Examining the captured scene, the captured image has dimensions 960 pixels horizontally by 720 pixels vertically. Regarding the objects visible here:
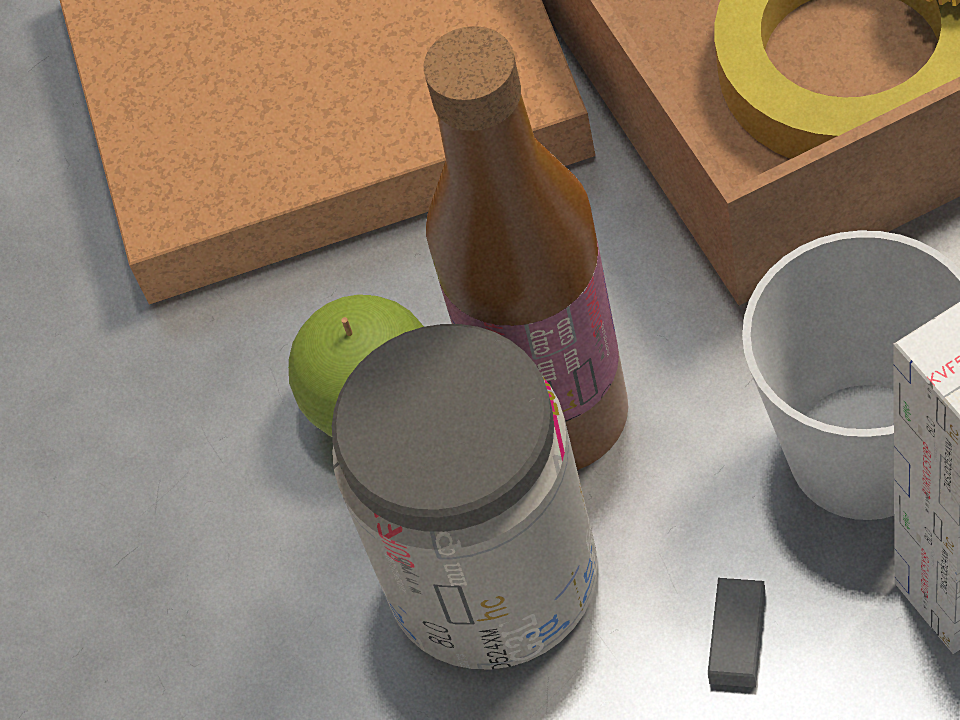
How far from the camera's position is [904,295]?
915 mm

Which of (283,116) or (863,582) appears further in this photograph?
(283,116)

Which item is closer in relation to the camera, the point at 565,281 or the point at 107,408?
the point at 565,281

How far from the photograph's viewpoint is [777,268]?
0.896 m

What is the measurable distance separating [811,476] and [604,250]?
0.514ft

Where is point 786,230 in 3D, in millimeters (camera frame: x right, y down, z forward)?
(123, -52, 968)

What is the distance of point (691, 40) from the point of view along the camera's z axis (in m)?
1.067

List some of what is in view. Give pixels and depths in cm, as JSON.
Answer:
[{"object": "bottle", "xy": [520, 237], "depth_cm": 83.9}, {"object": "block", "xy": [736, 632], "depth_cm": 91.1}]

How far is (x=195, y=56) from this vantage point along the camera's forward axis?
3.495 ft

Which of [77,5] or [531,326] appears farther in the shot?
[77,5]

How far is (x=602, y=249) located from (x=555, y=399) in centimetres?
17.5

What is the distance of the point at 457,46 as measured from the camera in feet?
2.602

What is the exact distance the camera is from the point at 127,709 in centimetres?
94.5

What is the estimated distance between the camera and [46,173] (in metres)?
1.086

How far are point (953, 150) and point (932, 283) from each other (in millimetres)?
99

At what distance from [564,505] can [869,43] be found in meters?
0.301

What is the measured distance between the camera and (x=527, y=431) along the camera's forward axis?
0.832 metres

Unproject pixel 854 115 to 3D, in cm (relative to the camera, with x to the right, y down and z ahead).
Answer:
(15.5, -10.1, 100.4)
